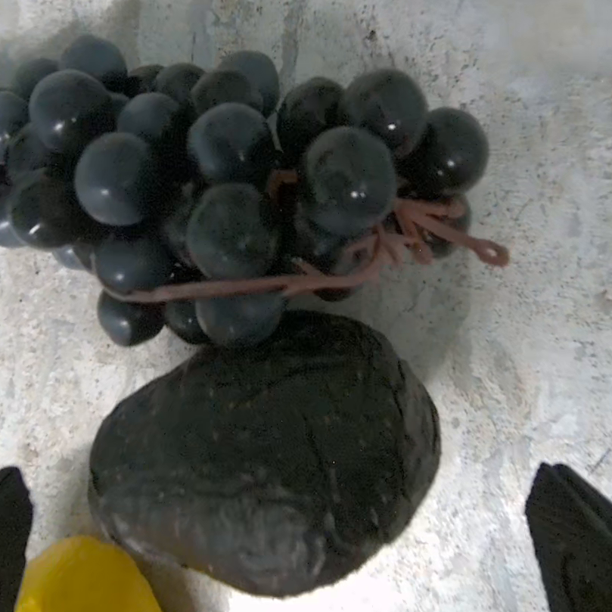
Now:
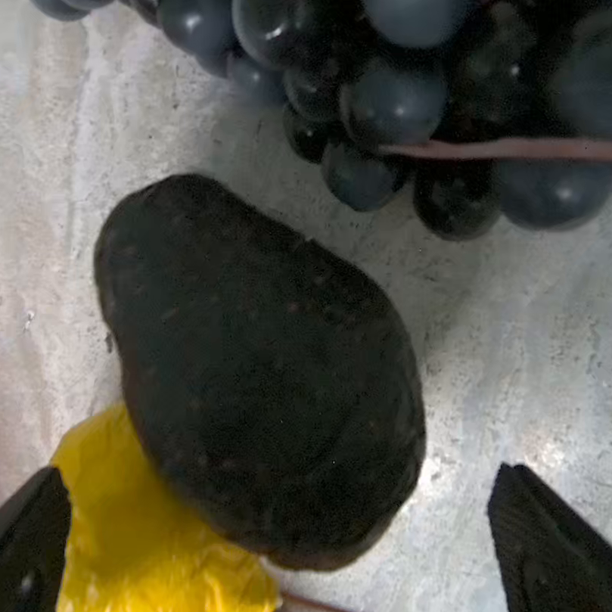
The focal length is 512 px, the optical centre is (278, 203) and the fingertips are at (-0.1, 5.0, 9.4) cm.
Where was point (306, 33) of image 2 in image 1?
[58, 229]
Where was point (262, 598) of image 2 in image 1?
out of view
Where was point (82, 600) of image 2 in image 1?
out of view
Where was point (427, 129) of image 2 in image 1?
[159, 277]
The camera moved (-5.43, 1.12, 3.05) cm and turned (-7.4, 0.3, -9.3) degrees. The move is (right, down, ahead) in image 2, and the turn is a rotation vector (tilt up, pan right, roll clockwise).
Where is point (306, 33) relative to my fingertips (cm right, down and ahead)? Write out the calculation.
Match in image 1: (58, 229)
Lens distortion: small
Corrected for the turn = (58, 229) rotated by (7.4, -0.3, 9.3) degrees = (57, 127)
Disparity in x = 57 - 306 = -249 px
Pixels from centre = 57 - 278 = -221 px
Depth = (focal length * move right - pixels from centre * move ahead) / disparity = (512 * (-5.43) - (-221) * 3.05) / (-249) = (-2780.16 - (-674.05)) / (-249) = -2106.11 / (-249) = 8.5 cm
Right of the camera ~ 0.5 cm
Down from the camera ~ -2.6 cm
From the fingertips = (right, down, depth) - fingertips = (0.5, -2.6, 8.5) - (-0.1, 5.0, 9.4) = (0.6, -7.6, -0.9) cm
Would closing now pinch that exact spot? no
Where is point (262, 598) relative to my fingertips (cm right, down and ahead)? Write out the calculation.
Match in image 1: out of view, so can't triangulate
Estimated depth ~ 11.3 cm
Right of the camera ~ -0.4 cm
Down from the camera ~ 8.2 cm
From the fingertips = (right, down, depth) - fingertips = (-0.4, 8.2, 11.3) - (-0.1, 5.0, 9.4) = (-0.3, 3.2, 1.9) cm
Would closing now pinch that exact spot? no
